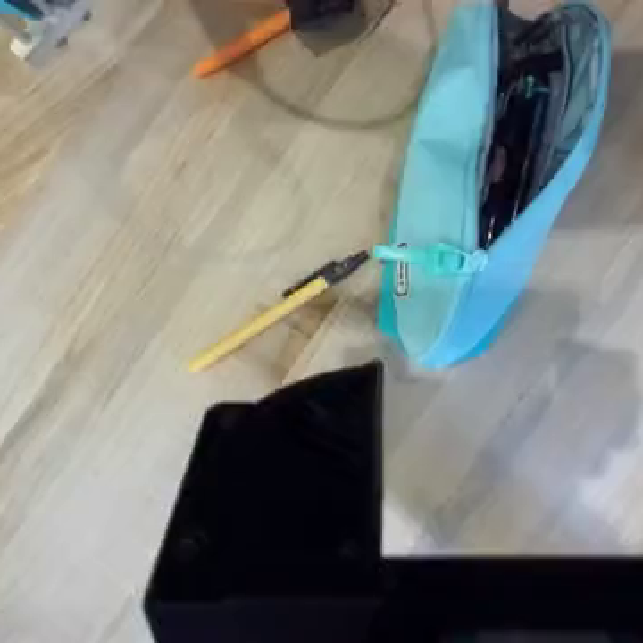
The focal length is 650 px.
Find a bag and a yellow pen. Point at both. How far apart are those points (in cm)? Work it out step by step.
Bag: pixel (515, 97), depth: about 40.6 cm
Yellow pen: pixel (336, 270), depth: about 43.9 cm
Difference in the image plane: about 15.5 cm
Depth difference = 43.9 - 40.6 = 3.3 cm
Distance = sqrt(difference in the image plane^2 + depth difference^2) = sqrt(15.5^2 + 3.3^2) = 15.8 cm
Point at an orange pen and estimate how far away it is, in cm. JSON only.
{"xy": [272, 27], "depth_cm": 45.4}
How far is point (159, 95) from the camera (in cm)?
46.3
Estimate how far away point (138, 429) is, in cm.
45.3
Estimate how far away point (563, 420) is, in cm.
43.4
